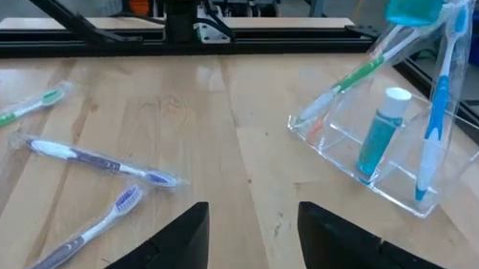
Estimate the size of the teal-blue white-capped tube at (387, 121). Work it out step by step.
Actual size ~ 9.2 cm
Opposite edges: (363, 173), (402, 89)
Apparent size = sqrt((402 - 363)**2 + (173 - 89)**2) = 93 px
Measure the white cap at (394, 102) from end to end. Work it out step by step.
Actual size ~ 2.9 cm
Opposite edges: (390, 117), (400, 88)
Apparent size = sqrt((400 - 390)**2 + (117 - 88)**2) = 31 px
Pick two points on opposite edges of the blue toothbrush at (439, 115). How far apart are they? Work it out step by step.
Actual size ~ 17.0 cm
Opposite edges: (424, 196), (460, 8)
Apparent size = sqrt((460 - 424)**2 + (196 - 8)**2) = 191 px
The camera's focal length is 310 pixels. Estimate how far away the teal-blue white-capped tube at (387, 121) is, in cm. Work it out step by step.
Depth = focal length * actual size / apparent size = 310 * 9.2 / 93 = 30.7 cm
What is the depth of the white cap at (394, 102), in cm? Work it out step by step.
Depth = focal length * actual size / apparent size = 310 * 2.9 / 31 = 29.0 cm
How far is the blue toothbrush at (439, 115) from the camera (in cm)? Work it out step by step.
Depth = focal length * actual size / apparent size = 310 * 17.0 / 191 = 27.6 cm
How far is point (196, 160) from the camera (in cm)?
34.2
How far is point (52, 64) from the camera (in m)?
0.486
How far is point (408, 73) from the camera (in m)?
0.497
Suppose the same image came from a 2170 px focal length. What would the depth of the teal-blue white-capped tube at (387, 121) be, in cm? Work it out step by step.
Depth = focal length * actual size / apparent size = 2170 * 9.2 / 93 = 214.7 cm
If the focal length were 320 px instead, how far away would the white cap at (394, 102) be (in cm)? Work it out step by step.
Depth = focal length * actual size / apparent size = 320 * 2.9 / 31 = 29.9 cm
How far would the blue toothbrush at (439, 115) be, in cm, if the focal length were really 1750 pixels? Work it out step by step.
Depth = focal length * actual size / apparent size = 1750 * 17.0 / 191 = 155.8 cm
